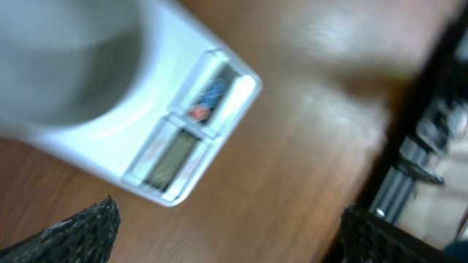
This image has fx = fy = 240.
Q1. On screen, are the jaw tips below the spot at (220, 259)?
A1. no

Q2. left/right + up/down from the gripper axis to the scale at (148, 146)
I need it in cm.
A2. 7.6 cm left and 3.2 cm down

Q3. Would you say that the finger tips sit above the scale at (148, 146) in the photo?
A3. no

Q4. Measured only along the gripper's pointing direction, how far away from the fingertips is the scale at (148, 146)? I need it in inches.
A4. 4.4 in

